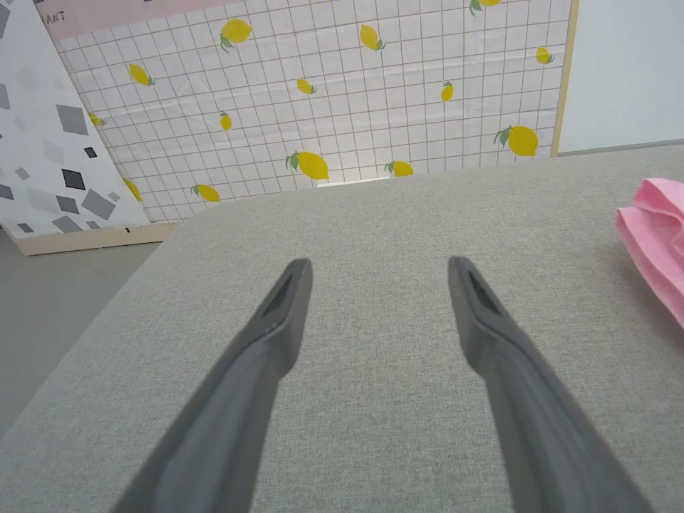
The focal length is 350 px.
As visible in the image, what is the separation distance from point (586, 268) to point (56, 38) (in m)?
1.22

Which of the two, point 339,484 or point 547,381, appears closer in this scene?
point 547,381

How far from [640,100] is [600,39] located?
25.0 cm

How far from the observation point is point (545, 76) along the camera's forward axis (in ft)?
2.67

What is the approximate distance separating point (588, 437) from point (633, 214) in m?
0.26

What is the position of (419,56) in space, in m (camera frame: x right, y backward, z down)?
(0.188, -0.815, -0.490)

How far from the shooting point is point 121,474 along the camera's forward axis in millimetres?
226

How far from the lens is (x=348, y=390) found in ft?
0.76

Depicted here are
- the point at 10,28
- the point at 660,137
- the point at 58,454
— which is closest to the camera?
the point at 58,454

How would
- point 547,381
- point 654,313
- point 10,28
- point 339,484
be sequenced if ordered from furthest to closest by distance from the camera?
point 10,28, point 654,313, point 339,484, point 547,381

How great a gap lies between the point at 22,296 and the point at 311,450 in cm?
141.0

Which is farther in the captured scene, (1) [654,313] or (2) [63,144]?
(2) [63,144]

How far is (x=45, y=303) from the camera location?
3.612ft

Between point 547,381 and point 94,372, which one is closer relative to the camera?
point 547,381

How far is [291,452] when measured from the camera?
0.699 feet

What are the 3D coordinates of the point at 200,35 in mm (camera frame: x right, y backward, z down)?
(-341, -829, -533)

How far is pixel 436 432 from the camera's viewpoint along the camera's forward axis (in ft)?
0.66

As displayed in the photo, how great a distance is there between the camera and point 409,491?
0.18 meters

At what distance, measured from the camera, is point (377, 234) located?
1.176ft

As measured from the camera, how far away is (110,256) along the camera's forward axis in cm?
125.1

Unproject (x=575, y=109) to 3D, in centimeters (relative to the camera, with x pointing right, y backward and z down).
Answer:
(72.6, -100.3, -45.9)

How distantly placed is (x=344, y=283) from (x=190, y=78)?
0.85 metres

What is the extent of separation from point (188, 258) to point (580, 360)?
1.289 feet
